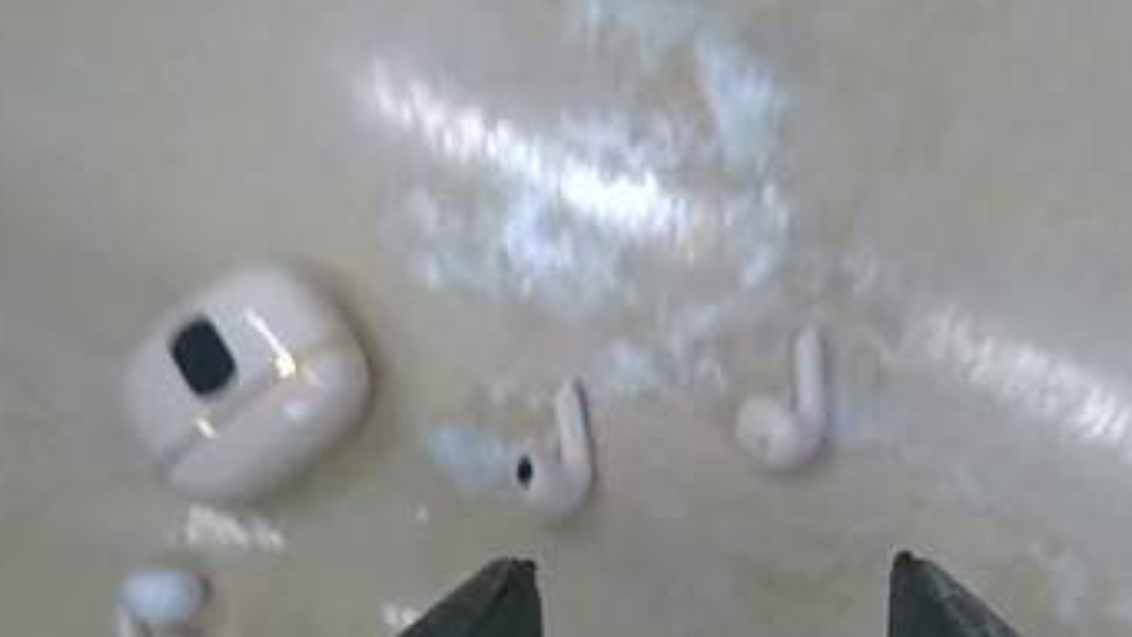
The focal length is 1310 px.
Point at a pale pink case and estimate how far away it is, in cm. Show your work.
Pixel: (247, 379)
Opposite edges: (147, 451), (343, 320)
Size in pixels = sqrt((343 - 147)^2 + (451 - 320)^2) = 236 px
Actual size: about 5.2 cm
Distance = focal length * actual size / size in pixels = 1310 * 5.2 / 236 = 28.9 cm
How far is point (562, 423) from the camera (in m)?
0.29
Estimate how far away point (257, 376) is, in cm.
28.0
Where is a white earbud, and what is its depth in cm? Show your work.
Pixel: (778, 429)
Opposite edges: (754, 459), (823, 374)
Size in pixels = sqrt((823 - 754)^2 + (459 - 374)^2) = 109 px
Actual size: about 2.4 cm
Distance = focal length * actual size / size in pixels = 1310 * 2.4 / 109 = 28.8 cm
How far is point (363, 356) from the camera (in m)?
0.30
